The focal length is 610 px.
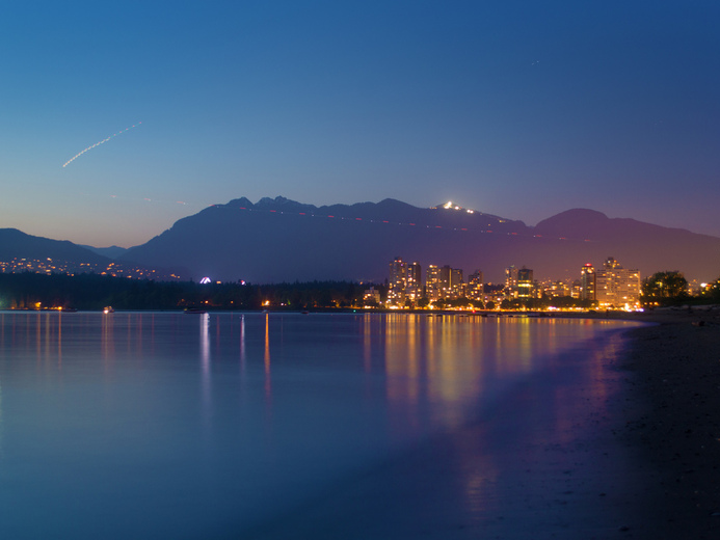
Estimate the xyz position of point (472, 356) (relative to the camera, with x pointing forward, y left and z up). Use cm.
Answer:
(3260, -595, -461)

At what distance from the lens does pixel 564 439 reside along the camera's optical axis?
10726 mm

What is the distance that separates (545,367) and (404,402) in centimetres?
1150

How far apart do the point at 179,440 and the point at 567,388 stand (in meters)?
11.6

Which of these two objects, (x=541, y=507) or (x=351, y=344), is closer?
(x=541, y=507)

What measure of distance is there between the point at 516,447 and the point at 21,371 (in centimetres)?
2046

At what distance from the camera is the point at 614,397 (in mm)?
15318

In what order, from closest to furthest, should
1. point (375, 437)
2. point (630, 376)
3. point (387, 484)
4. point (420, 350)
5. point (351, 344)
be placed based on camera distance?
point (387, 484), point (375, 437), point (630, 376), point (420, 350), point (351, 344)

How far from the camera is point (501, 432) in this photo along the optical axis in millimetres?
12242

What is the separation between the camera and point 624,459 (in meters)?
8.70

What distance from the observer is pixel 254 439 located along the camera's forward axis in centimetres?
1191

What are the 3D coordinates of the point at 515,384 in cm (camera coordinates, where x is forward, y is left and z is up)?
(2051, -519, -383)

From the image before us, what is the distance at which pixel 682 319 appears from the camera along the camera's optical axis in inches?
2488

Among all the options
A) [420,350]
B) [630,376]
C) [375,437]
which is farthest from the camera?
[420,350]

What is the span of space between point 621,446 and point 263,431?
6.84 meters

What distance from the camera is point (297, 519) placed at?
24.3ft

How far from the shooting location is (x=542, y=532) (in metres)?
6.04

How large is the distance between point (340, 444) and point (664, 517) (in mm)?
6573

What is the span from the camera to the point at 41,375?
22175 mm

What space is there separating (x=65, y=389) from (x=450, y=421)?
1190 centimetres

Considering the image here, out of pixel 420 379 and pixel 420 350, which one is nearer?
pixel 420 379

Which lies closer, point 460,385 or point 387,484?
point 387,484

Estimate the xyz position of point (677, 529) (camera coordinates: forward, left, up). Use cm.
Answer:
(558, -287, -234)
